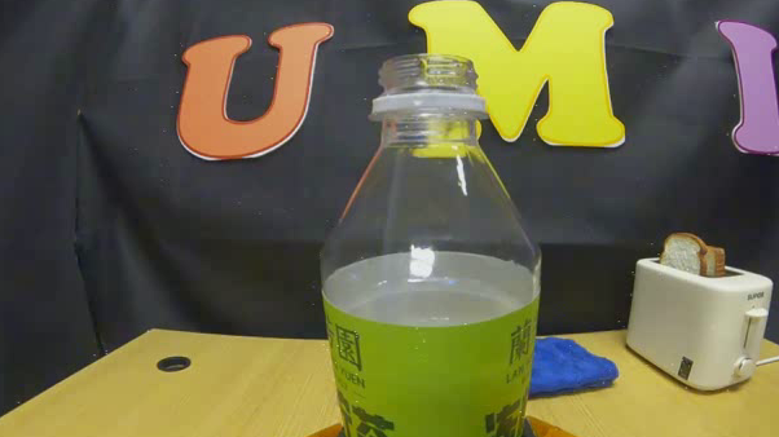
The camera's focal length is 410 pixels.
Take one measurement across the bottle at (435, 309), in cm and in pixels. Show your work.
True span ≈ 5.2 cm
Edge pixels: (324, 309), (536, 309)
Apparent span = 536 − 324 = 212 px
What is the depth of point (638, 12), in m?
0.526
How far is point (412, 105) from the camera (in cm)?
9.2
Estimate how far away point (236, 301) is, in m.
0.602
